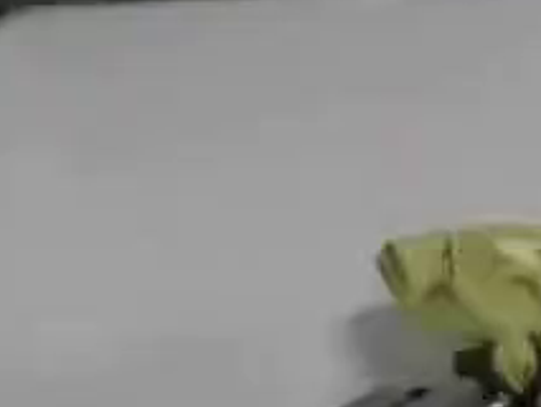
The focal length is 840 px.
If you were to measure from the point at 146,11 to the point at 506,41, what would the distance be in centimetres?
27.1

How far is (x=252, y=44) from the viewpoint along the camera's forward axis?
0.533m

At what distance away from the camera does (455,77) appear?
44.6 centimetres

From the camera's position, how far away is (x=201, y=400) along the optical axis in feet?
0.892

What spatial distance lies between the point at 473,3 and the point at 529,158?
21.2cm

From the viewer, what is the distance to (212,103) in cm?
46.6

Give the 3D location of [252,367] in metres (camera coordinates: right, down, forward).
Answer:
(-0.004, 0.052, 0.281)

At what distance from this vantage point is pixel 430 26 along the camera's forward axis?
51.4 cm

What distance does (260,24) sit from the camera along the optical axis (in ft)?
1.846

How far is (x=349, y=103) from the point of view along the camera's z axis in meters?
0.439

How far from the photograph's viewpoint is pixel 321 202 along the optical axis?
359 millimetres

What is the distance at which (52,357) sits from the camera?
306 mm

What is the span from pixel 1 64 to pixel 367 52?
9.18 inches

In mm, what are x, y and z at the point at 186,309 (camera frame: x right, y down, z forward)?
(-27, 37, 315)

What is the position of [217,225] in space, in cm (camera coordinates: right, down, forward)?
(-1.9, 0.8, 36.0)
